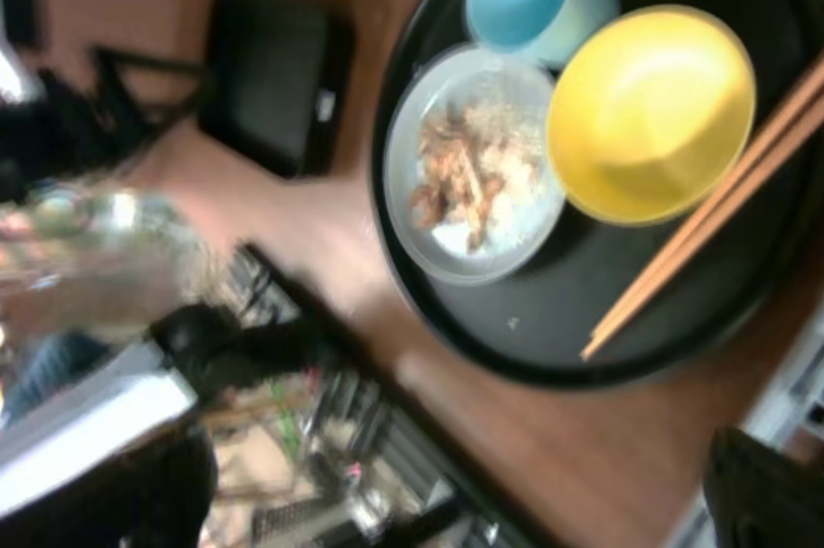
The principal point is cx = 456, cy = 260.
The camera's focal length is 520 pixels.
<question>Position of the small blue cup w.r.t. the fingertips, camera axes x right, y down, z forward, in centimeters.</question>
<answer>(4.9, -19.1, 23.3)</answer>
